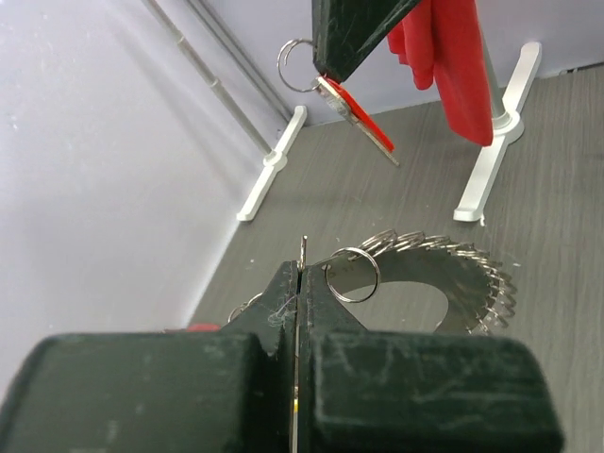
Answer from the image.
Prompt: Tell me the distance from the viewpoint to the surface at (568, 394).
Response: Roughly 37.4 centimeters.

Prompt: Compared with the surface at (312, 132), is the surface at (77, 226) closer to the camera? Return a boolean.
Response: True

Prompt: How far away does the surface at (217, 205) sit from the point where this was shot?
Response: Roughly 88.1 centimeters.

